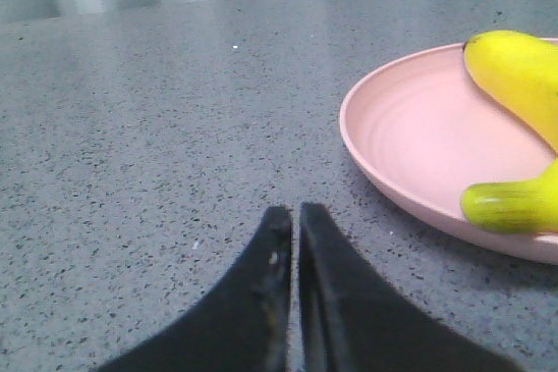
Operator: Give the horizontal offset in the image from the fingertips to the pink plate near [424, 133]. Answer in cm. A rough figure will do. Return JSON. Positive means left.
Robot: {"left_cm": -8}
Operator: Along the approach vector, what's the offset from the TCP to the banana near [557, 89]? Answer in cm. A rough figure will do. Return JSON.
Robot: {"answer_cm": 13}
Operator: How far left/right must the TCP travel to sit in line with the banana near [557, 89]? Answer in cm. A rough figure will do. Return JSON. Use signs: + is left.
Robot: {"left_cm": -13}
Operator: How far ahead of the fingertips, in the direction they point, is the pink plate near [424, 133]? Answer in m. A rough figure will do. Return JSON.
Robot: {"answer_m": 0.17}
